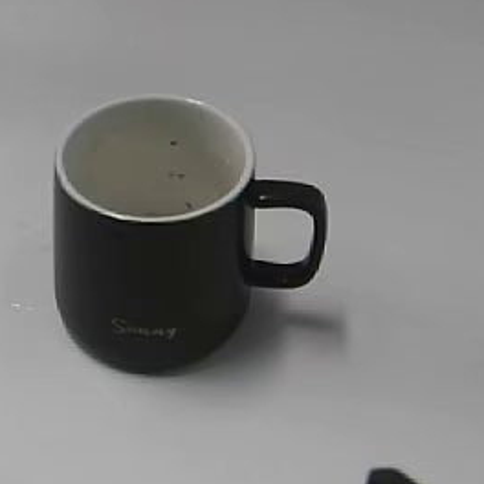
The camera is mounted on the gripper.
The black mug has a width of 109 mm.
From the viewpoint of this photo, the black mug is 416 mm away.
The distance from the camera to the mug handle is 354 mm.
